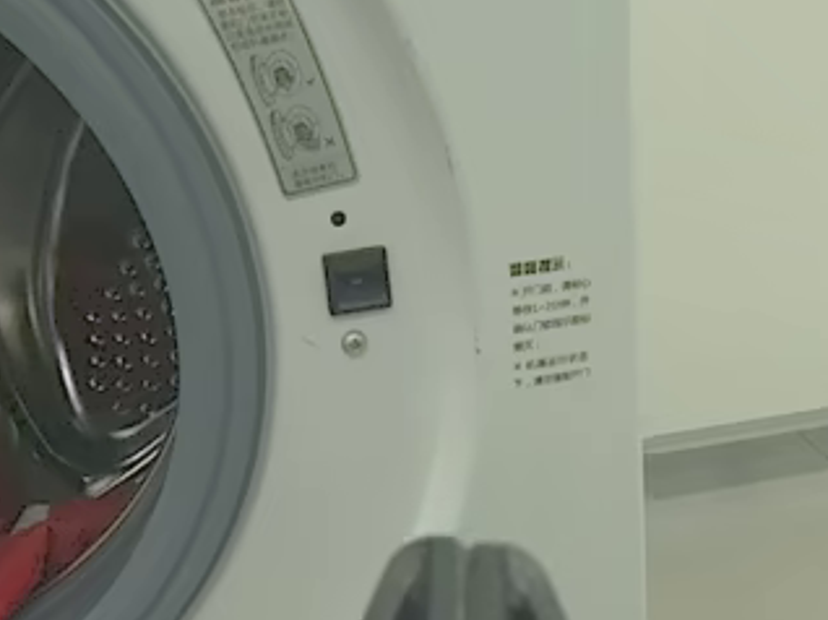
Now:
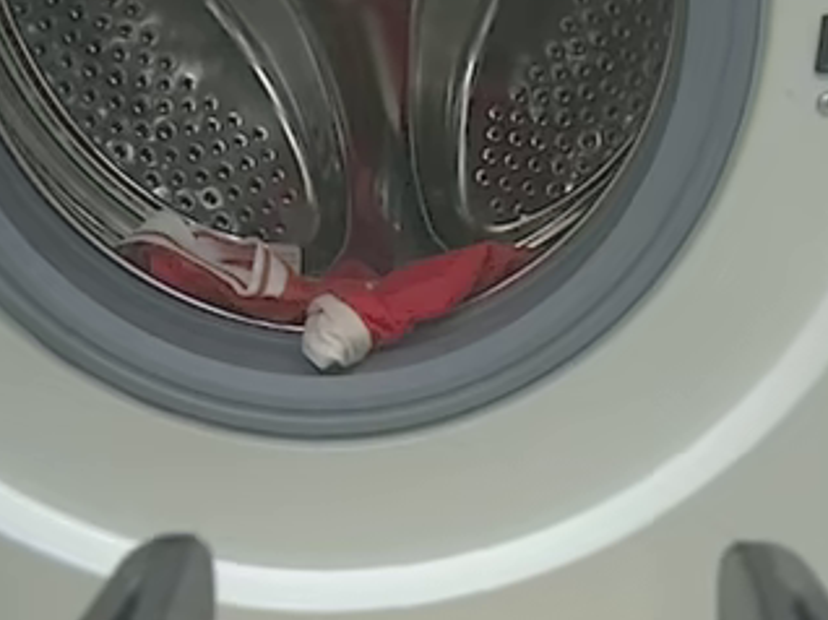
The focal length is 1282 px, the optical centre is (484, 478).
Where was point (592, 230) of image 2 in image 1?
[144, 503]
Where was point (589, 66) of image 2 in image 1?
hidden
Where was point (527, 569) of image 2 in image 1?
out of view
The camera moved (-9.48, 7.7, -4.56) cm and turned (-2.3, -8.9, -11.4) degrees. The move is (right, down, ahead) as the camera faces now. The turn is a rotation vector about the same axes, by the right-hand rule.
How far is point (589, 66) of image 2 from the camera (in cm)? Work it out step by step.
In image 1: hidden, so can't triangulate
Depth ≈ 81.5 cm
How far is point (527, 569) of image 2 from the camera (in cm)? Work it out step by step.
In image 1: out of view, so can't triangulate
Depth ≈ 55.5 cm
